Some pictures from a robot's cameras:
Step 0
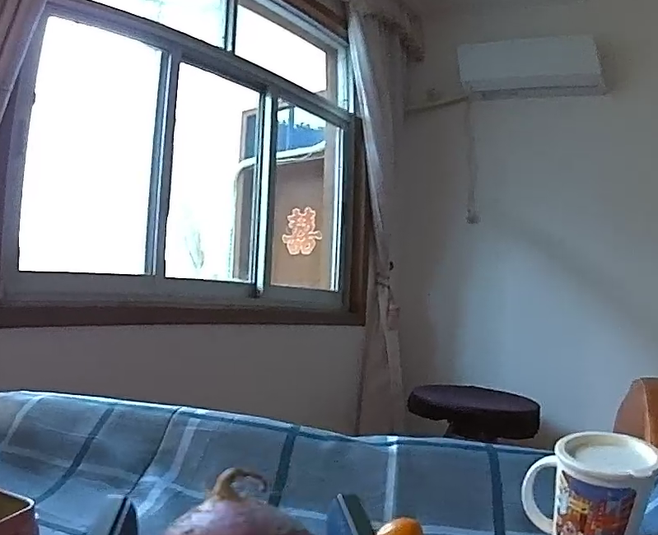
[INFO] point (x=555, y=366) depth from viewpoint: 2.32 metres
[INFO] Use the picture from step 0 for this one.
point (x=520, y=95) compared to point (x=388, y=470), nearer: Point (x=388, y=470)
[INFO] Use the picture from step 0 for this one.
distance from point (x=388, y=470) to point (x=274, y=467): 0.11 metres
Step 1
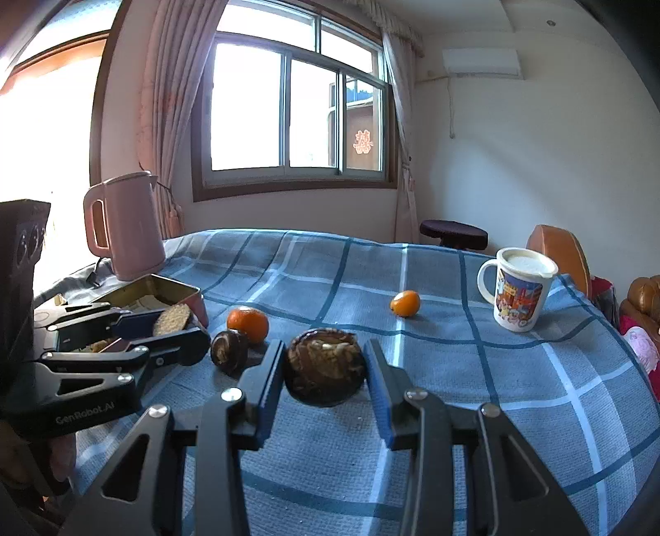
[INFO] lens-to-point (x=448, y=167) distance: 2.10 metres
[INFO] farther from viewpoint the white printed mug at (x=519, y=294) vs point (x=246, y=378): The white printed mug at (x=519, y=294)
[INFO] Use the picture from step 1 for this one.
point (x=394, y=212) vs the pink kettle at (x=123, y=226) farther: Point (x=394, y=212)
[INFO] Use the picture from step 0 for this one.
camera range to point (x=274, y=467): 0.44 metres
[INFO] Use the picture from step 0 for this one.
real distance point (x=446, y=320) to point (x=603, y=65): 1.69 metres
